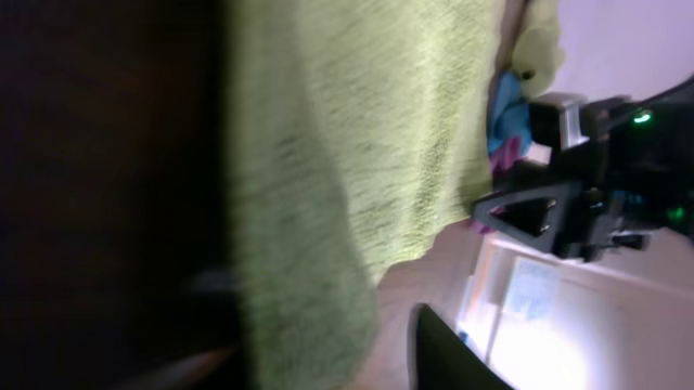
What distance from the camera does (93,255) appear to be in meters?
0.046

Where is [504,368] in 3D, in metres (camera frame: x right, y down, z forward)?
(1.455, 1.624, 3.275)

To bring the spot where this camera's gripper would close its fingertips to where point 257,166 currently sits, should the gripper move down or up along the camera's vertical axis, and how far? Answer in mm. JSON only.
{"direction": "up", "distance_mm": 39}

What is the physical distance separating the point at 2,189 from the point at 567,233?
0.335 metres

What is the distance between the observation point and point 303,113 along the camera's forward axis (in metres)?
0.077

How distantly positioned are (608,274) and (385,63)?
392.2cm

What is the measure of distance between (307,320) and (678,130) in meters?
0.365

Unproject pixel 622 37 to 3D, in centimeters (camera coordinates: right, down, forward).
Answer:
(59.0, -34.2, 75.1)

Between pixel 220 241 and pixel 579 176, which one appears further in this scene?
pixel 579 176

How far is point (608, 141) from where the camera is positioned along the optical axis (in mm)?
307

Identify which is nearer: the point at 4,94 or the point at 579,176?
the point at 4,94

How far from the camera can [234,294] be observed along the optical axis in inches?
2.83

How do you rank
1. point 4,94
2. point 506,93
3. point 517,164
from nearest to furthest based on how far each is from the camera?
1. point 4,94
2. point 517,164
3. point 506,93

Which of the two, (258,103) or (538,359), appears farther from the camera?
(538,359)

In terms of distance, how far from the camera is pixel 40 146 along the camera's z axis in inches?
1.51

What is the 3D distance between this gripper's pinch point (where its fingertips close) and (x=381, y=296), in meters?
0.092

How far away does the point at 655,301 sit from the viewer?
9.811 ft

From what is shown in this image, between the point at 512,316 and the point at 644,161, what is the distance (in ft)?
11.546

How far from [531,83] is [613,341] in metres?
3.574

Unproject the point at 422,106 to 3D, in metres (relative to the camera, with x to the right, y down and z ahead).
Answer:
(0.030, -0.036, 0.143)

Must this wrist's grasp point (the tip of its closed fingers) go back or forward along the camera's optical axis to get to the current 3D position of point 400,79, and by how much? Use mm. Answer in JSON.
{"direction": "forward", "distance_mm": 24}

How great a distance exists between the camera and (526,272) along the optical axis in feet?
11.196

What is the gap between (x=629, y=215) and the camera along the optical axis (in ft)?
1.009

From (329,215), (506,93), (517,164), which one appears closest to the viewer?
(329,215)

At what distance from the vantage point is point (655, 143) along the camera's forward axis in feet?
0.982

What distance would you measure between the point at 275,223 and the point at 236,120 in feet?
0.078

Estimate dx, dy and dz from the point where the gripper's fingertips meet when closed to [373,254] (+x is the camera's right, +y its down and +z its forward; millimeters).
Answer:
(10, -11, 43)
